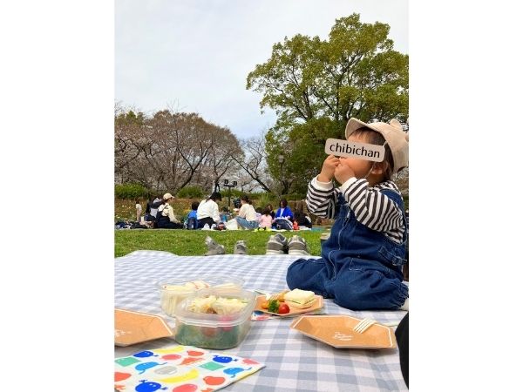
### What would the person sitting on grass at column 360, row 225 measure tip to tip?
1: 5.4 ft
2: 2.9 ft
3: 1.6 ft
3

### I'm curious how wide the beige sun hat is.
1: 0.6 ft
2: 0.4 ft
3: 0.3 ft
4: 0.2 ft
1

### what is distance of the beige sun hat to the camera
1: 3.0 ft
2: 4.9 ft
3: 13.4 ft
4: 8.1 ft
2

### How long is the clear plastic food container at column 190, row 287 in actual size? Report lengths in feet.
0.6 ft

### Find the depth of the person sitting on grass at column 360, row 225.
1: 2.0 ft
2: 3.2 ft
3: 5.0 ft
3

